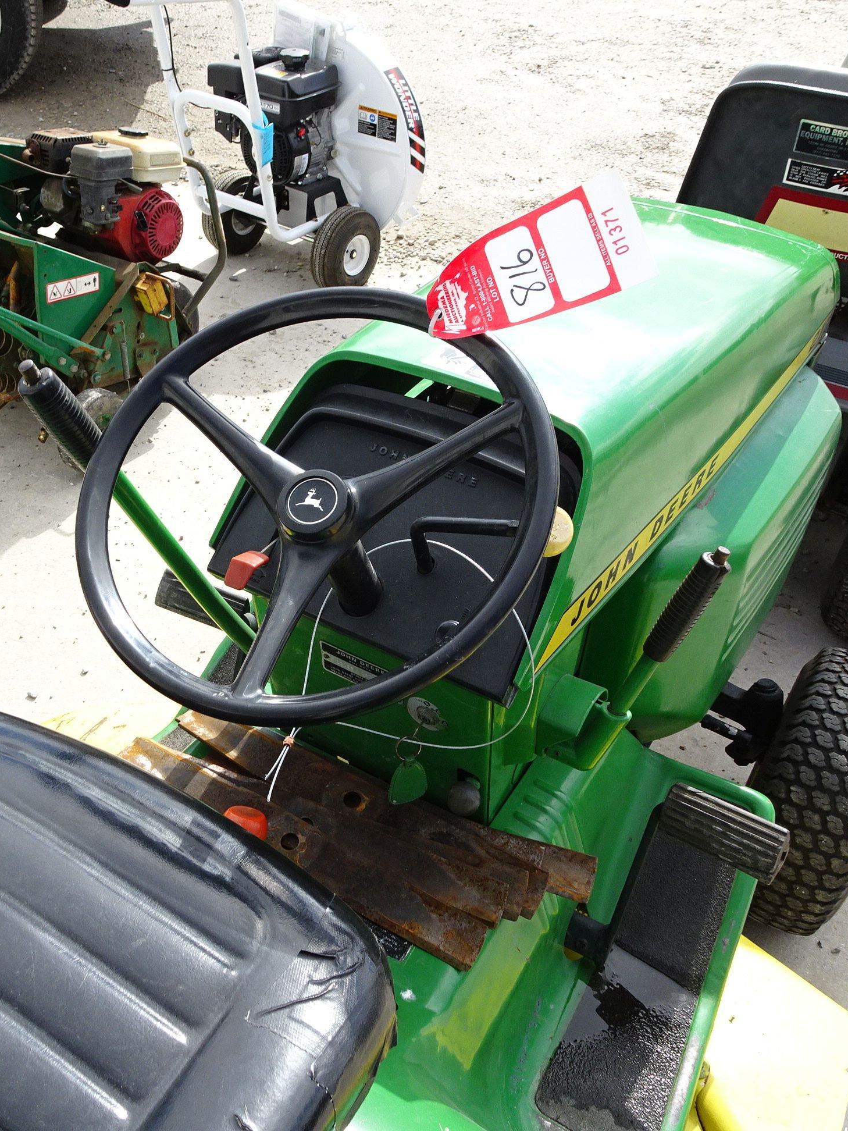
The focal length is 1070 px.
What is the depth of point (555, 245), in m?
1.25
